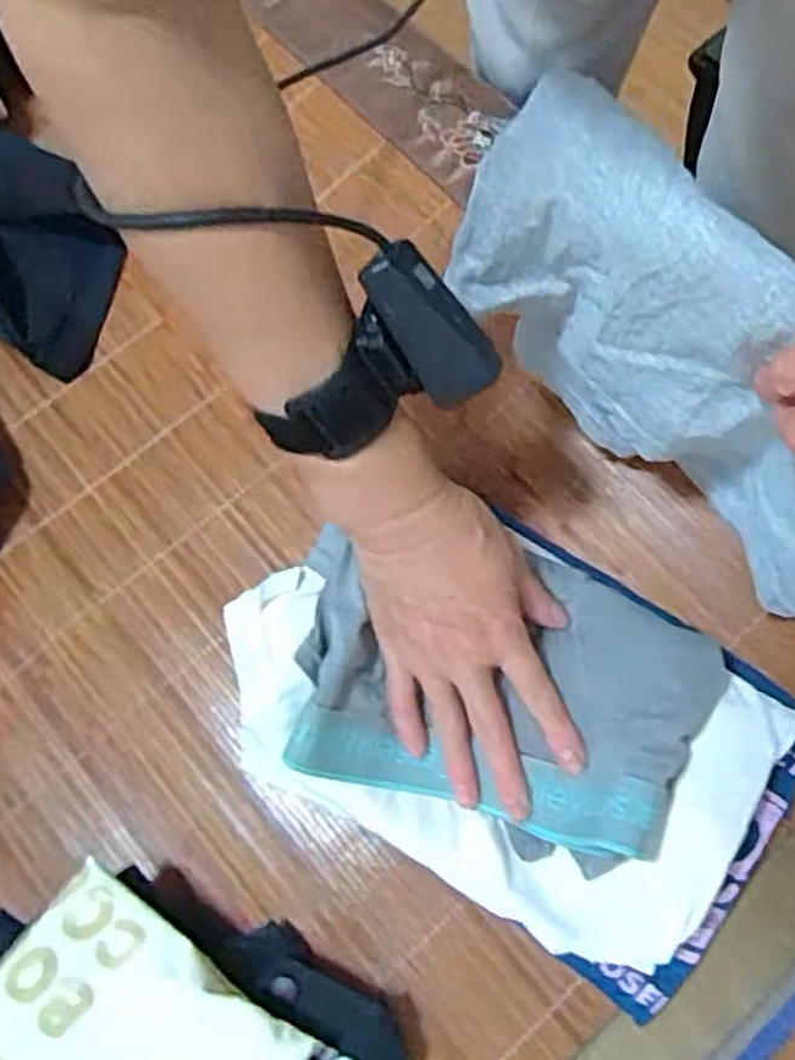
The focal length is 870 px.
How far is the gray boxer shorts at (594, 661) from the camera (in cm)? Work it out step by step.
Edge pixels: (307, 564), (728, 687)
Real span ≈ 23.5 cm
Span in pixels = sqrt((728 - 307)^2 + (687 - 564)^2) = 439 px
Distance = focal length * real span / span in pixels = 870 * 23.5 / 439 = 46.6 cm
